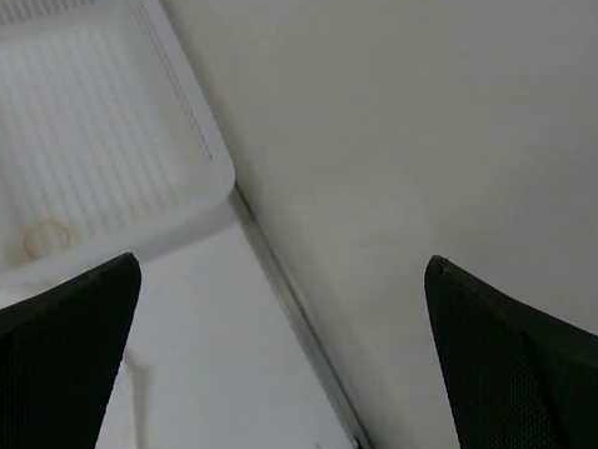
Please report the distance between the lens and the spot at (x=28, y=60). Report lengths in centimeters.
Maybe 57.1 centimeters.

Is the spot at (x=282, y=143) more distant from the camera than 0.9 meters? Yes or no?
no

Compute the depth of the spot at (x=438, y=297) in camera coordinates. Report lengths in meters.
Close to 0.133 meters.

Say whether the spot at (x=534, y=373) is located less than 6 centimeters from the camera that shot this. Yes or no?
no

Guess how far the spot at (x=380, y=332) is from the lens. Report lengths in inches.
Around 16.6 inches.

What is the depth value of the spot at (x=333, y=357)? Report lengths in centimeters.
Close to 55.1 centimeters.

